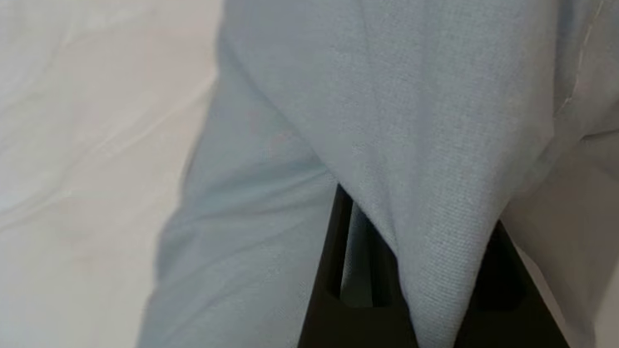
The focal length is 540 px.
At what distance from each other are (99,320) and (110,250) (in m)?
0.074

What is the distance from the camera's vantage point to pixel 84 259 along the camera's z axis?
618mm

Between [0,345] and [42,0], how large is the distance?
1.770 feet

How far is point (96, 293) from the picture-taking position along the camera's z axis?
591mm

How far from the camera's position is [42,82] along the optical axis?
0.793 metres

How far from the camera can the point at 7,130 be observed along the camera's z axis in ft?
2.544

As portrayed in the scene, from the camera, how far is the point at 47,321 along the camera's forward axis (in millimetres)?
607

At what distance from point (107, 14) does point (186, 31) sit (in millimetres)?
162

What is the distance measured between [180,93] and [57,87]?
0.711 ft

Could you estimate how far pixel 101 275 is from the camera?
598 millimetres

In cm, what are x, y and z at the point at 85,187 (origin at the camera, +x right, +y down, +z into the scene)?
(-26.3, 1.6, 66.4)

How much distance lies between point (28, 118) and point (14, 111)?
3.8cm

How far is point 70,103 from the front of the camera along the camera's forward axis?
2.451 ft

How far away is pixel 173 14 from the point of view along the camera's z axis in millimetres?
745

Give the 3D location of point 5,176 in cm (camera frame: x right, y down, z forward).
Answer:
(-38.9, 0.4, 73.2)

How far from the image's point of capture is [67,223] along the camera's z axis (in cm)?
65.1

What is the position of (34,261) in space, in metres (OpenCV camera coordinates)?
(-0.312, 0.100, 0.648)
